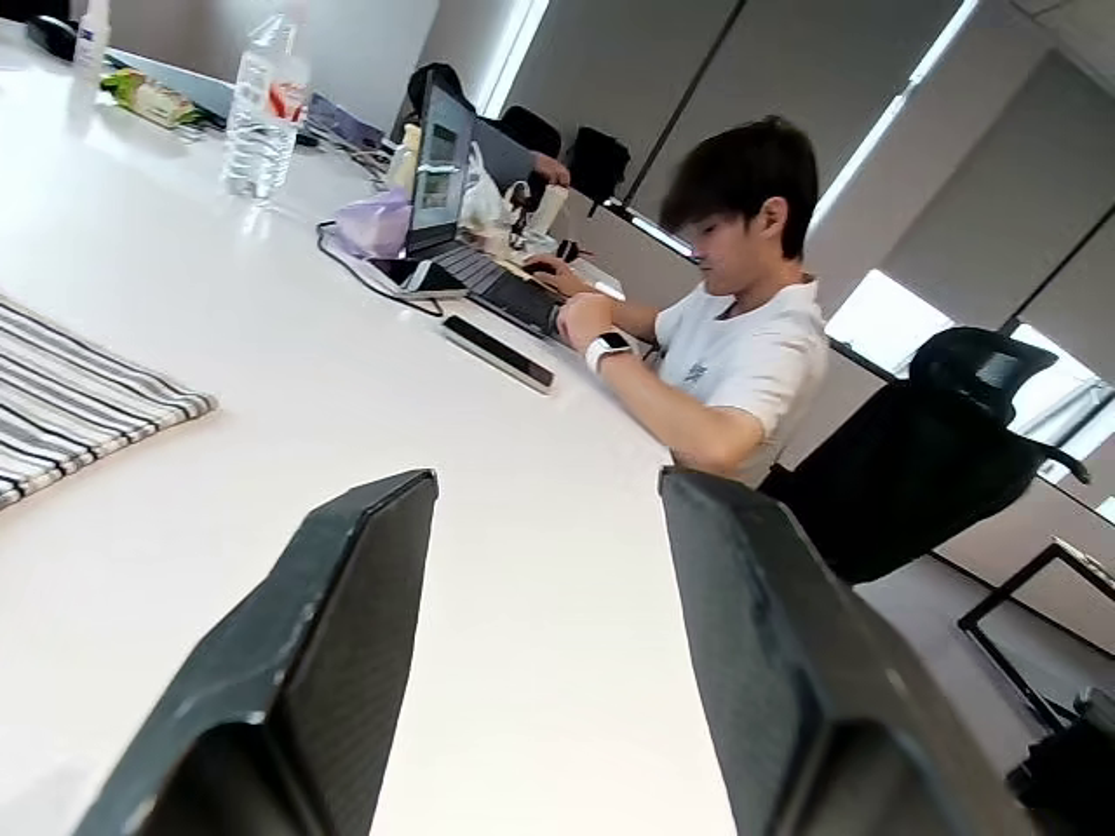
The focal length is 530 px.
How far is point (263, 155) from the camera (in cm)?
63.5
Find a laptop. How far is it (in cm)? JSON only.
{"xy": [455, 131], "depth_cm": 85.2}
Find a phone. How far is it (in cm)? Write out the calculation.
Pixel: (466, 335)
Edge pixels: (443, 322), (551, 386)
Apparent size = √((551 − 443)² + (386 − 322)²) = 126 px
Actual size ≈ 14.7 cm
Distance = focal length × actual size / apparent size = 530 × 14.7 / 126 = 61.8 cm
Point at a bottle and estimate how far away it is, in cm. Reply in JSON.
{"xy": [272, 82], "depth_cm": 59.4}
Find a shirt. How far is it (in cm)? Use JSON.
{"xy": [756, 361], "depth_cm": 78.2}
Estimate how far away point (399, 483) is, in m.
0.088
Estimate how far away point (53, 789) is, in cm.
15.6
